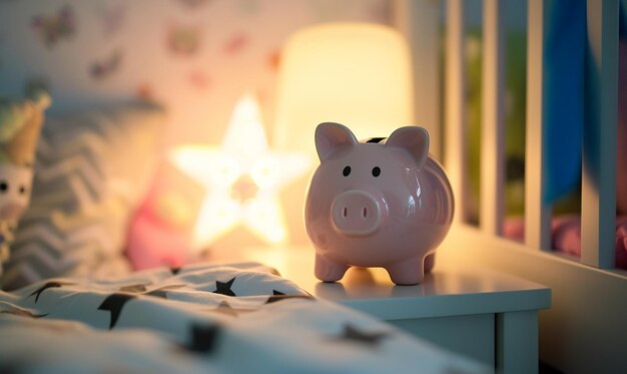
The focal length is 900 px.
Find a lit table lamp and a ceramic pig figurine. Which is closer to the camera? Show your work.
Lit table lamp: pixel (340, 91), depth ≈ 112.6 cm
Ceramic pig figurine: pixel (377, 205), depth ≈ 79.8 cm
Comparison: 79.8 < 112.6
Answer: ceramic pig figurine
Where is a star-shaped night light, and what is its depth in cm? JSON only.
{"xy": [240, 179], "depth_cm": 119.0}
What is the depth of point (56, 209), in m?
1.088
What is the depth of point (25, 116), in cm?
101.0
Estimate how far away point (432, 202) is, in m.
0.830
